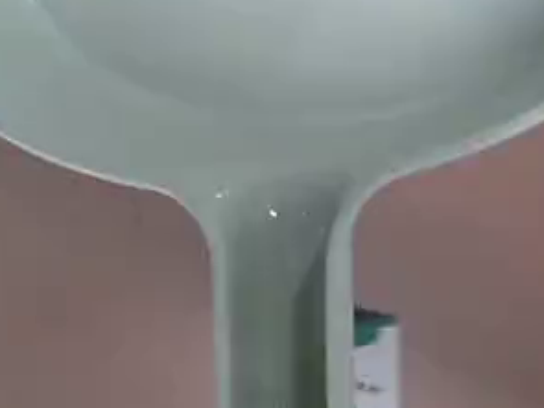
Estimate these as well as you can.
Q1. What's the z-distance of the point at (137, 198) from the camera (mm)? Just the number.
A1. 520

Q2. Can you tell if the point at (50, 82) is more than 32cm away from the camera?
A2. Nope

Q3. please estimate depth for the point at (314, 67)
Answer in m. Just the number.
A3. 0.209

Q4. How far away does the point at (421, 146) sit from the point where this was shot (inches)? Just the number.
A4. 6.4

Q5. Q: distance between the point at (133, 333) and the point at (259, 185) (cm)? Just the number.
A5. 44.7

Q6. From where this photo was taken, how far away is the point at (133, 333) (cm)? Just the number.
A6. 57.4

